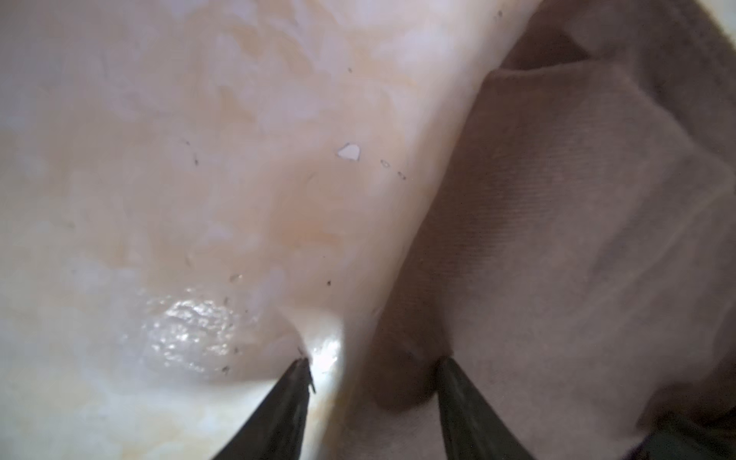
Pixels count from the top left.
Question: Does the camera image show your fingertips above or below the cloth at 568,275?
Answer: below

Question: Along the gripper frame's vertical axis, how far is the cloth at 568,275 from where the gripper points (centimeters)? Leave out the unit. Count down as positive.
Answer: -3.2

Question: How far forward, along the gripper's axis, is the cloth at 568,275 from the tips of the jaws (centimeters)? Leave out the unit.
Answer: 1.3

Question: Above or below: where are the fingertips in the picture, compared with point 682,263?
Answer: below

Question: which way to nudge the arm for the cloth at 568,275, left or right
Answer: right

